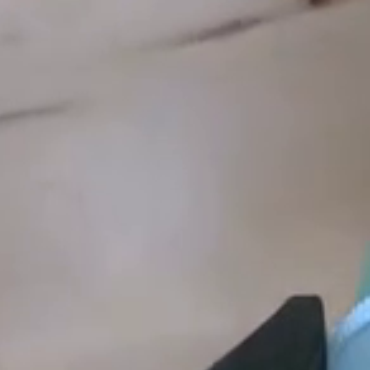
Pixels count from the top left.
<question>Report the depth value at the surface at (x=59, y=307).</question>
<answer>approximately 208 mm</answer>
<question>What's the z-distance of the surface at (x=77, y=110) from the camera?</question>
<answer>approximately 197 mm</answer>
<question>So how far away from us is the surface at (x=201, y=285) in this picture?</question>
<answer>approximately 197 mm</answer>
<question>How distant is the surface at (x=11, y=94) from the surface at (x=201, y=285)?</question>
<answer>approximately 62 mm</answer>
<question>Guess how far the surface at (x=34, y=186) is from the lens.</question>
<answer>approximately 204 mm</answer>
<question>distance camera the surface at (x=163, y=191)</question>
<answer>approximately 195 mm</answer>
